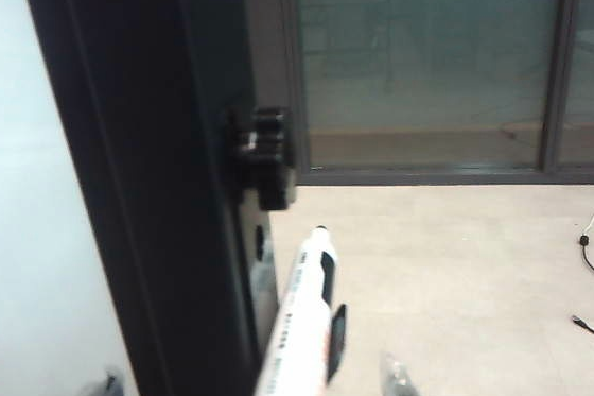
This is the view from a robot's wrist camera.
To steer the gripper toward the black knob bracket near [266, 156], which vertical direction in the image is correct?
up
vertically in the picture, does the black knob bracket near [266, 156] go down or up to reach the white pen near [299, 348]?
down
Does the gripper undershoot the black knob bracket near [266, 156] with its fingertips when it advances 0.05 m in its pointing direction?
no
